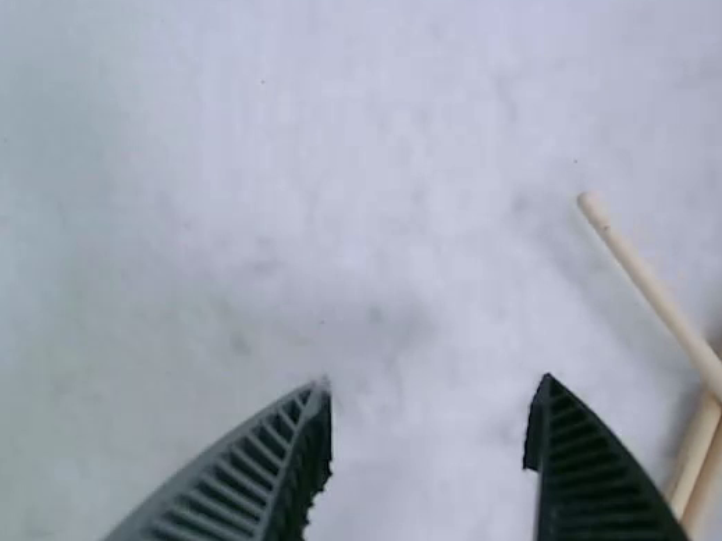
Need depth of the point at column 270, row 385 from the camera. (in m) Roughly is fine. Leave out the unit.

0.16

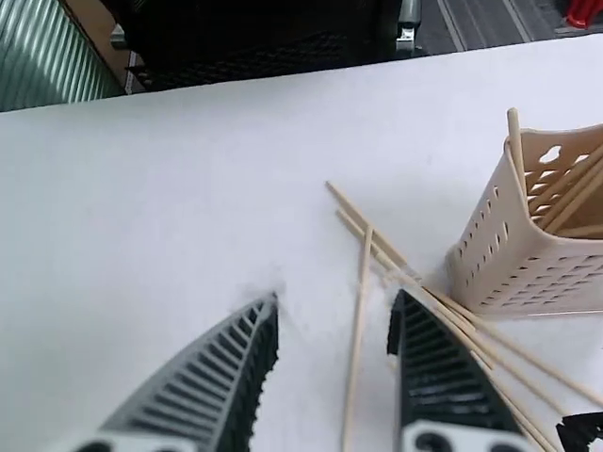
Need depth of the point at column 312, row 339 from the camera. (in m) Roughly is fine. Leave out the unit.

0.34

